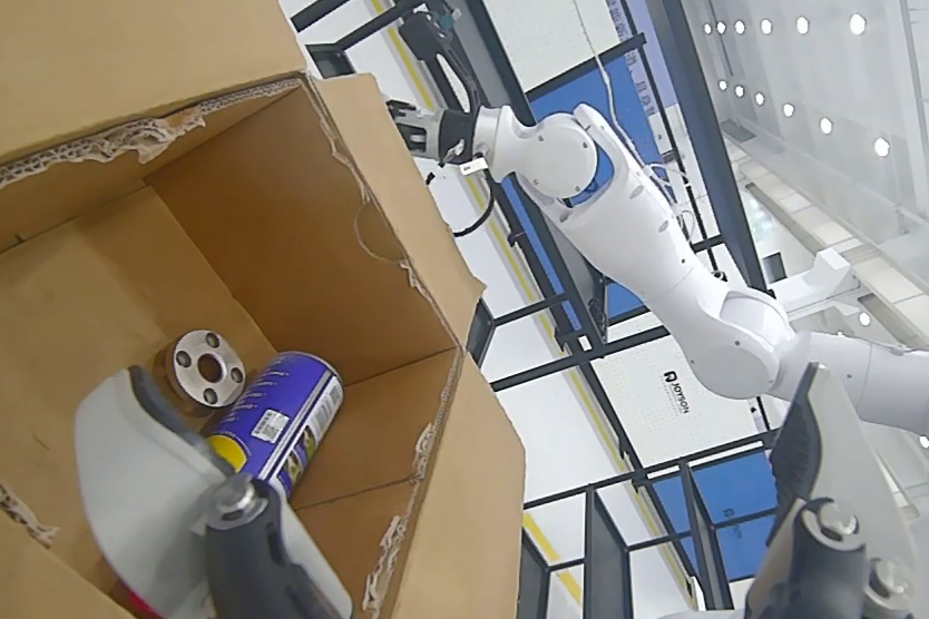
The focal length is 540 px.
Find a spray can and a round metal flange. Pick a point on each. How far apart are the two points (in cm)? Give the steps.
Spray can: pixel (279, 418), depth ≈ 34.5 cm
Round metal flange: pixel (185, 376), depth ≈ 33.3 cm
Offset in the image plane ≈ 6.2 cm
Depth offset = 34.5 - 33.3 = 1.2 cm
Distance = sqrt(offset in the image plane^2 + depth offset^2) = sqrt(6.2^2 + 1.2^2) = 6.3 cm
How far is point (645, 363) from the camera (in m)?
3.369
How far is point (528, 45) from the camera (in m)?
2.728
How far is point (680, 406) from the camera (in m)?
3.511
